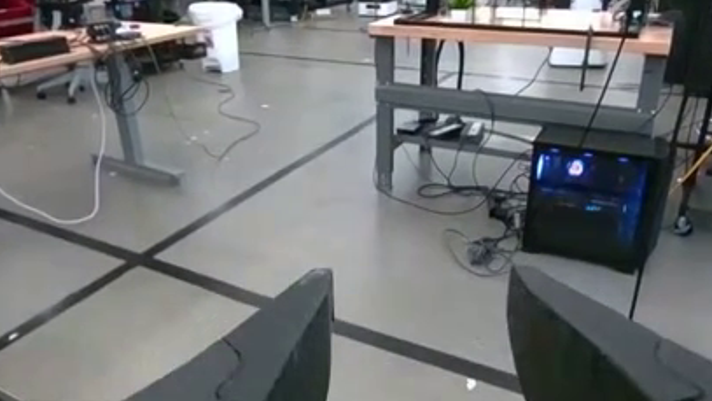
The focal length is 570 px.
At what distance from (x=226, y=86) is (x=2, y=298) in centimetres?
287.0

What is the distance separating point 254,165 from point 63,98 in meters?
2.263

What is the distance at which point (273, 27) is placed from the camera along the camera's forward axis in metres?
6.571

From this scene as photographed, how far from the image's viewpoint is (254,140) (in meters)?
3.554

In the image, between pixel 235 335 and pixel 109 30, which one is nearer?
pixel 235 335

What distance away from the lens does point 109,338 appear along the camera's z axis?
6.252ft

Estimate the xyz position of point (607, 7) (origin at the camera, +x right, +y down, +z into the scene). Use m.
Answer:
(1.206, -0.922, 2.673)

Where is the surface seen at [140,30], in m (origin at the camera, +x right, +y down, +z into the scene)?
(-1.057, -0.834, 2.769)

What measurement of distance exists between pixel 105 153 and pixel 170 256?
1249 millimetres

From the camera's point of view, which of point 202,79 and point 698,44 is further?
point 202,79

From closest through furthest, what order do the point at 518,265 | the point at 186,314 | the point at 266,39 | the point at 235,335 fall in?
the point at 235,335, the point at 186,314, the point at 518,265, the point at 266,39

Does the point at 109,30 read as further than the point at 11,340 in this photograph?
Yes

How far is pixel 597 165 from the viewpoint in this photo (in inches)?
83.73

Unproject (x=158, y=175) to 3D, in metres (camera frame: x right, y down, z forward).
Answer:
(-1.059, -0.132, 3.036)

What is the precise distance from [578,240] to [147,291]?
1691 millimetres

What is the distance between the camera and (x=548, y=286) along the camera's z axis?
95 mm

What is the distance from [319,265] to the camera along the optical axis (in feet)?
7.534

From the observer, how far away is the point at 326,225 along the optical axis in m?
2.599

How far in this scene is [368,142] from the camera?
3.501 m

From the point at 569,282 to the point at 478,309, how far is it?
0.402 meters

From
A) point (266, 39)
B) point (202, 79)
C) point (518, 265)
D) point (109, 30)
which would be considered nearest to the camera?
point (518, 265)

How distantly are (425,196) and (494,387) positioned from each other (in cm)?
130.3

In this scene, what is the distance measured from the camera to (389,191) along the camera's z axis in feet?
9.488
